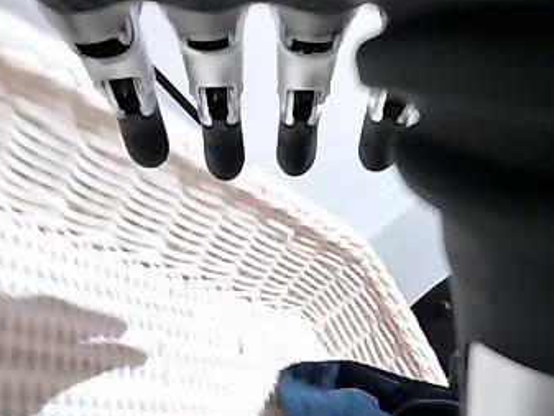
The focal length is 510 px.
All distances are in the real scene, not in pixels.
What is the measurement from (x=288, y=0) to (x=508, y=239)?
0.168 feet

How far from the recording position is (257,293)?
0.330m

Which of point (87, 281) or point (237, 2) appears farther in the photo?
point (87, 281)

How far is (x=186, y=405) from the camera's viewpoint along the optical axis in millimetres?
227

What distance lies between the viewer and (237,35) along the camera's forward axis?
12.1 cm

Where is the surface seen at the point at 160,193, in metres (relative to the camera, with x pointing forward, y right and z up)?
(0.258, -0.058, 0.007)

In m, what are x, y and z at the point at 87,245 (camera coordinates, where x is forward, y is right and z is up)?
(0.249, -0.094, -0.018)

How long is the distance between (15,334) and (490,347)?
17.9 centimetres

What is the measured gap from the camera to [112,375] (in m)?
0.208

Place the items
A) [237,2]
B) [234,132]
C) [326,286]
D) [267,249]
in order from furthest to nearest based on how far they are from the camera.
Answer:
[326,286] > [267,249] > [234,132] > [237,2]

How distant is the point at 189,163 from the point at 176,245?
0.048 meters

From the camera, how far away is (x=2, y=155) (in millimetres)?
213

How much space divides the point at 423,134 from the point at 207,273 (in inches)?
9.69

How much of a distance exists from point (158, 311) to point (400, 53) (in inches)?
8.61

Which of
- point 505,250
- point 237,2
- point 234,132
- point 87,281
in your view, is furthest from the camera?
point 87,281

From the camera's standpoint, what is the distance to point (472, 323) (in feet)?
0.221

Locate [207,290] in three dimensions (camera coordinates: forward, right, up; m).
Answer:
(0.300, -0.041, -0.049)

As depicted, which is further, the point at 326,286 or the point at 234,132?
the point at 326,286

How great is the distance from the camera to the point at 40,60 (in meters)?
0.204

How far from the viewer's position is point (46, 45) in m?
0.211

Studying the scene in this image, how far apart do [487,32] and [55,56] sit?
0.193m

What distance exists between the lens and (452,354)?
1.366 ft

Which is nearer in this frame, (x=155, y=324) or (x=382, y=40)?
(x=382, y=40)
